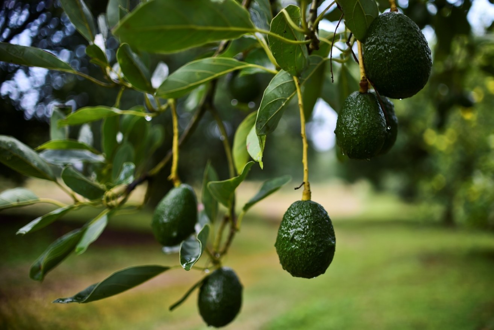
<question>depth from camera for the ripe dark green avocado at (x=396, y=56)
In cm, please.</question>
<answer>51</answer>
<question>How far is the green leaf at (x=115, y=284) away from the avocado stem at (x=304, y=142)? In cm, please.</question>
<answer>33</answer>
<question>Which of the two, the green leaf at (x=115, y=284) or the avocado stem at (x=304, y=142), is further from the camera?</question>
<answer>green leaf</answer>
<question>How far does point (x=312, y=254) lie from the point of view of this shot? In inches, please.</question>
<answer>21</answer>
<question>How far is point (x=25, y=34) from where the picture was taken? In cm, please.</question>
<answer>94</answer>
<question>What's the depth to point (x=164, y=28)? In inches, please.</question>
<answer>17</answer>
